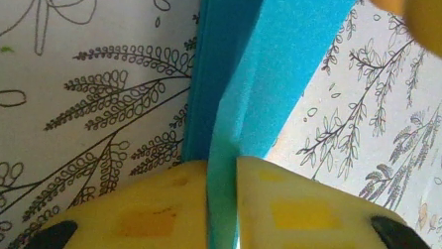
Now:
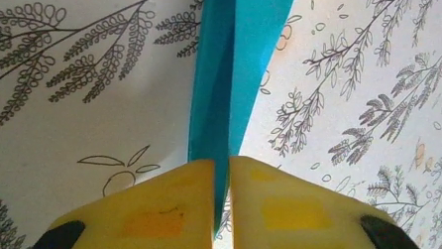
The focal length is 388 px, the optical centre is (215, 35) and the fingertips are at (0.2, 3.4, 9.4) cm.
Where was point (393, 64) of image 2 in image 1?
[390, 131]
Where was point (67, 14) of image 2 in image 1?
[25, 168]
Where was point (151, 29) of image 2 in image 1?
[125, 160]
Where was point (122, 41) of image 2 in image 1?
[92, 181]
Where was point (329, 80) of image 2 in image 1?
[325, 165]
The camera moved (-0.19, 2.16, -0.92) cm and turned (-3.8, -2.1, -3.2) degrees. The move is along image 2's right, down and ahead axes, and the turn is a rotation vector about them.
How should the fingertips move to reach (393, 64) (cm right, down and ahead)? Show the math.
Same point in image 1: (390, 131)
Lens distortion: small
With the camera's turn undone = (390, 131) rotated by (3.8, 2.1, 3.2) degrees = (400, 115)
Disparity in y = 115 - 64 = 51 px
Pixels from centre = 115 - 35 = 80 px
Depth = (focal length * move down - pixels from centre * move ahead) / disparity = (388 * 2.16 - 80 * (-0.92)) / 51 = (838.08 - (-73.6)) / 51 = 911.68 / 51 = 17.9 cm
Right of the camera = (x - centre x) * depth / focal length = (393 - 215) * 17.9 / 388 = 8.2 cm
Down from the camera = (y - centre y) * depth / focal length = (64 - 35) * 17.9 / 388 = 1.3 cm
Offset = (right, down, depth) - fingertips = (8.2, 1.3, 17.9) - (0.2, 3.4, 9.4) = (8.0, -2.1, 8.5) cm
Would closing now pinch that exact spot? no
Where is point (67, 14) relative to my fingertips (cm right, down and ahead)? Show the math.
Same point in image 1: (25, 168)
Lens distortion: small
With the camera's turn undone = (25, 168) rotated by (3.8, 2.1, 3.2) degrees = (40, 128)
Disparity in y = 128 - 14 = 114 px
Pixels from centre = 128 - 35 = 93 px
Depth = (focal length * move down - pixels from centre * move ahead) / disparity = (388 * 2.16 - 93 * (-0.92)) / 114 = (838.08 - (-85.56)) / 114 = 923.64 / 114 = 8.1 cm
Right of the camera = (x - centre x) * depth / focal length = (67 - 215) * 8.1 / 388 = -3.1 cm
Down from the camera = (y - centre y) * depth / focal length = (14 - 35) * 8.1 / 388 = -0.4 cm
Offset = (right, down, depth) - fingertips = (-3.1, -0.4, 8.1) - (0.2, 3.4, 9.4) = (-3.3, -3.8, -1.3) cm
Would closing now pinch that exact spot? no
